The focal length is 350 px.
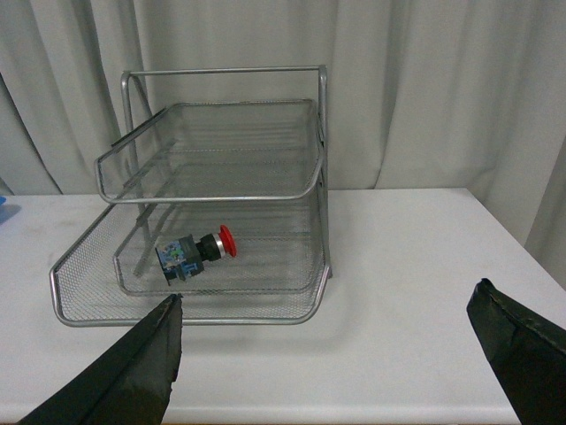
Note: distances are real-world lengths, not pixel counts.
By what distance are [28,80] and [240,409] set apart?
65.2 cm

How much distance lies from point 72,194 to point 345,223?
0.58 meters

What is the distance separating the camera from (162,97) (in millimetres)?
624

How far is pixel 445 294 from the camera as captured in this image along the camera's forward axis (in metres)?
0.46

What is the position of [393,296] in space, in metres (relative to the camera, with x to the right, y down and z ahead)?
(0.145, 0.105, 0.464)

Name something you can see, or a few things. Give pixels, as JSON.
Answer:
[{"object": "rack", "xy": [221, 177]}]

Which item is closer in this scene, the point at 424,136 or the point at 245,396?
the point at 245,396

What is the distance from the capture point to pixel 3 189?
75.7 centimetres

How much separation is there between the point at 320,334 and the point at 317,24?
1.541 feet

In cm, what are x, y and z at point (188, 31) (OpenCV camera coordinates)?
(-15.3, -30.0, 56.5)

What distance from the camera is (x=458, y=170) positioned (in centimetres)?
68.7

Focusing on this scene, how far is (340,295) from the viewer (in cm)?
46.8

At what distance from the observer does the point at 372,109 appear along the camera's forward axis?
0.63m

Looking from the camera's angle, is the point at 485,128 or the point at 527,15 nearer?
the point at 527,15

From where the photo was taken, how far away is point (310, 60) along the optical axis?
58.8 centimetres

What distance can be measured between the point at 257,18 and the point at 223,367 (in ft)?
1.67

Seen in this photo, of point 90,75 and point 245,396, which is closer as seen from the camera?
point 245,396

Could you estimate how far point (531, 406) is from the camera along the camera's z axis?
79mm
